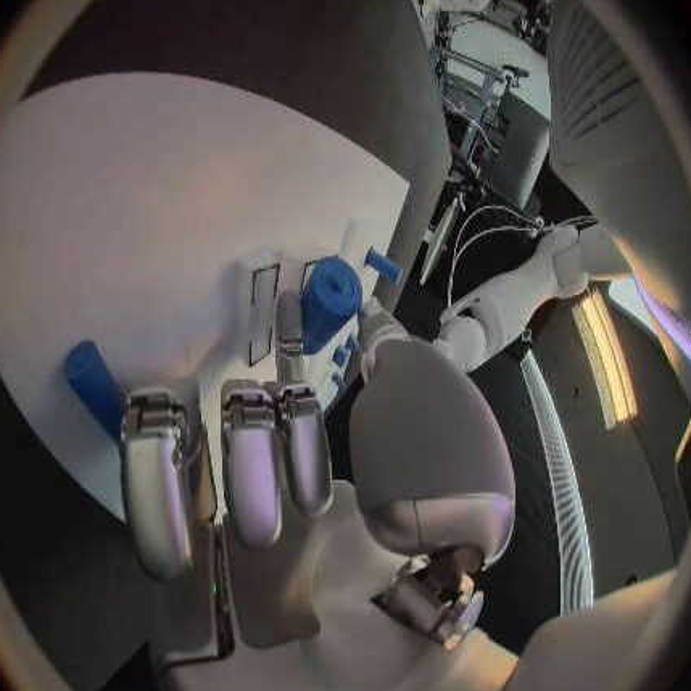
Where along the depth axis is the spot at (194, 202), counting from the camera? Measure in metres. The depth is 0.067 metres.
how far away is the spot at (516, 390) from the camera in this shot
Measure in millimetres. 2005 millimetres.
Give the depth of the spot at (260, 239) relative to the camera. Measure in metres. Roughly 0.108 metres.
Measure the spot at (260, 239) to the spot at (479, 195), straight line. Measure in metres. Around 0.879 metres, point to point.
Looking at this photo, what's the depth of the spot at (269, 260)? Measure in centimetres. About 12.2 centimetres from the camera.
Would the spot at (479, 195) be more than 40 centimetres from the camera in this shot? Yes
